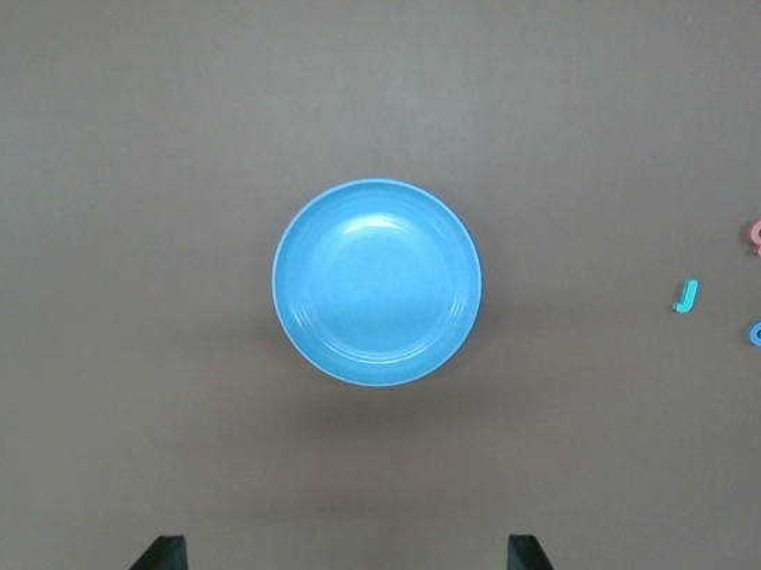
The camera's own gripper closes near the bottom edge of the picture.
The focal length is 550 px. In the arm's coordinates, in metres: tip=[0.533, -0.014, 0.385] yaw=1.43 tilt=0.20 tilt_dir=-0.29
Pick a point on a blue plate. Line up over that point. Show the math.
Blue plate: pixel (376, 275)
Where the gripper would land: (384, 295)
Gap right in the image: about -0.007 m
Gap up in the image: about 0.019 m
Image right, in the arm's axes = (cos(yaw), sin(yaw)) = (cos(1.43), sin(1.43)) = (0.140, 0.990)
Image up, in the arm's axes = (-sin(yaw), cos(yaw)) = (-0.990, 0.140)
Move = gap right * image right + gap up * image up = -0.007 * (0.140, 0.990) + 0.019 * (-0.990, 0.140) = (-0.020, -0.004) m
Target = tip + move = (0.533, -0.014) + (-0.020, -0.004) = (0.513, -0.018) m
Length of the move = sqrt((-0.020)^2 + (-0.004)^2) = 0.02040 m
Lined up already (within 0.02 m)? 0.02040 >= 0.02, so no
